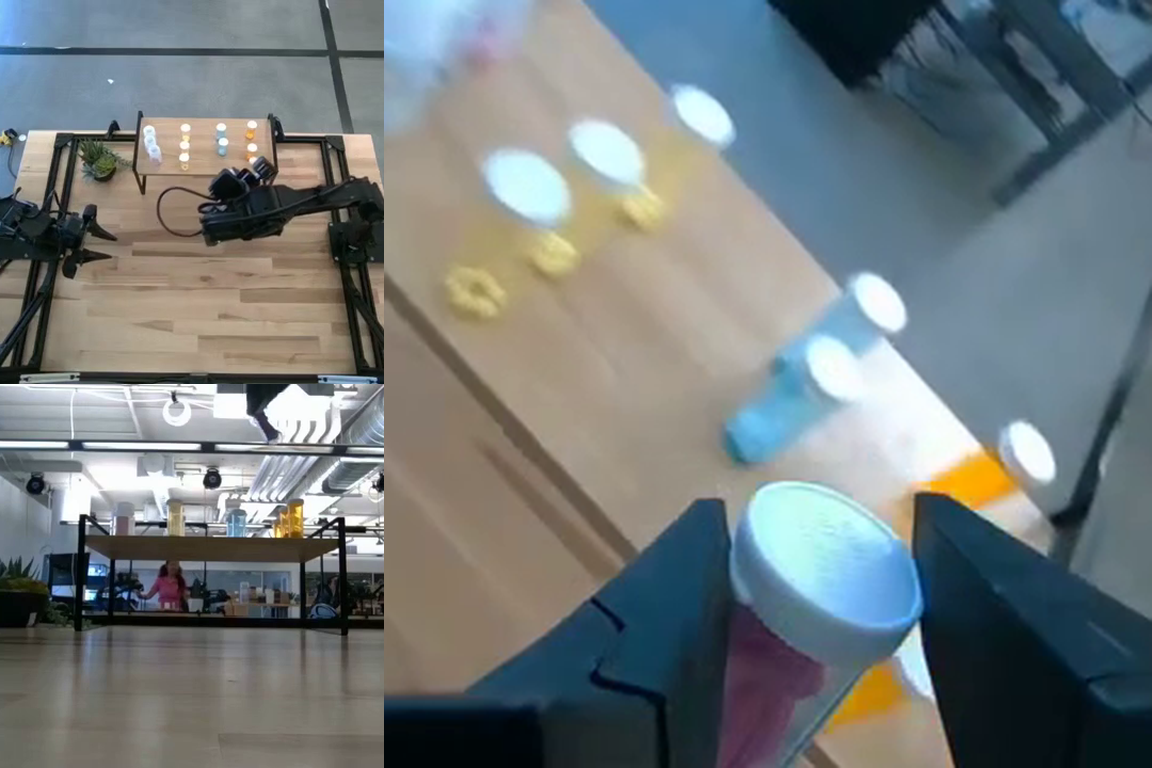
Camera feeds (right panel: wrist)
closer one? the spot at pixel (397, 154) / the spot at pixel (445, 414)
The spot at pixel (397, 154)

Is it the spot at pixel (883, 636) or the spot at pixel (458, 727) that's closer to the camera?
The spot at pixel (458, 727)

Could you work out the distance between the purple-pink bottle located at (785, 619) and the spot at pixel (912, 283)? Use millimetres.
Approximately 2254 mm

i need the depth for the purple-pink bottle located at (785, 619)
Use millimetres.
Approximately 95 mm

